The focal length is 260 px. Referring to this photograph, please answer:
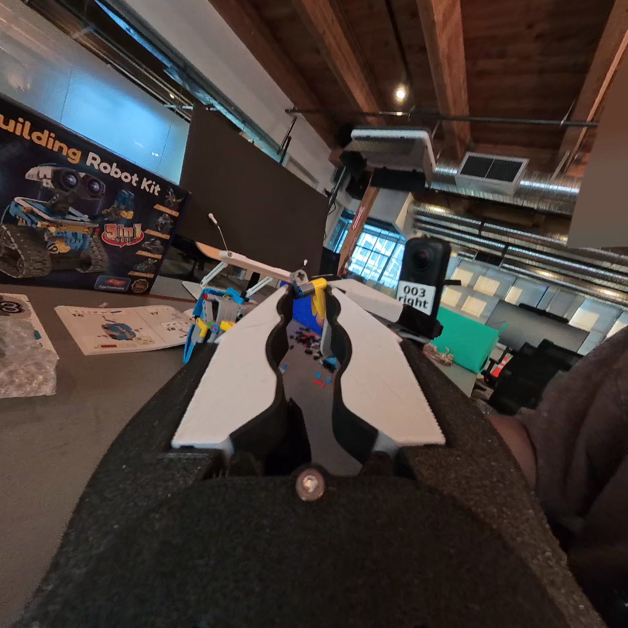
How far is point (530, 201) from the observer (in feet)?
10.61

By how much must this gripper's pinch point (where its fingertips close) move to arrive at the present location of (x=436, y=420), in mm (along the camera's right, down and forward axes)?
(32, 42, -85)

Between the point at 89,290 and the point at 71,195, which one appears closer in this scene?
the point at 71,195

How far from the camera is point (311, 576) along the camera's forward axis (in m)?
0.04

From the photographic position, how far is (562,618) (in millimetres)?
38

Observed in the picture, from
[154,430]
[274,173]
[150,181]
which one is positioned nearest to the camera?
[154,430]

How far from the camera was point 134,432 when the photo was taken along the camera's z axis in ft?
0.21

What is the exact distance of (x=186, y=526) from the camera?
0.150 ft

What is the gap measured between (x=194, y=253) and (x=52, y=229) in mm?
2541

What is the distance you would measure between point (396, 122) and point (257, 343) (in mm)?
5032

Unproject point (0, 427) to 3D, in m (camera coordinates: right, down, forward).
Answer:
(-0.223, 0.081, 0.188)

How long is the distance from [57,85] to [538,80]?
16.086 ft

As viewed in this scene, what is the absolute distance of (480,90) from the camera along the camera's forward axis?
2947 millimetres

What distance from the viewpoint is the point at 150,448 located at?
0.06 metres

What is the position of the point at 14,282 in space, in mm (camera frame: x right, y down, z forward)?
(-414, -44, 364)

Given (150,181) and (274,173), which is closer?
(150,181)

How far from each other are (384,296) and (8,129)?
1.458ft

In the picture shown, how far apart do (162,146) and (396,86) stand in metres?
3.22

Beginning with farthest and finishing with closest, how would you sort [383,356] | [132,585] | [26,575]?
[26,575]
[383,356]
[132,585]

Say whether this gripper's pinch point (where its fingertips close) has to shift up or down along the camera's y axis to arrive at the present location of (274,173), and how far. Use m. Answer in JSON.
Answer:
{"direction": "up", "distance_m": 0.355}

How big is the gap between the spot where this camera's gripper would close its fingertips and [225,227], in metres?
0.52

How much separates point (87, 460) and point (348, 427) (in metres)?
0.22

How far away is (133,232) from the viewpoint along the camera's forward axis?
44.9 centimetres

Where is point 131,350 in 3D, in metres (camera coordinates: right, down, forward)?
(-0.232, 0.046, 0.335)

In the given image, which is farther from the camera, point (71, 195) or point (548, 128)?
point (548, 128)

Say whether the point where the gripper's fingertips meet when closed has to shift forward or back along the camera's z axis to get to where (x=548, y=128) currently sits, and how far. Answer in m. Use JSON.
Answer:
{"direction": "forward", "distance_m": 2.879}

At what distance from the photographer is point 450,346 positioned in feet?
4.85
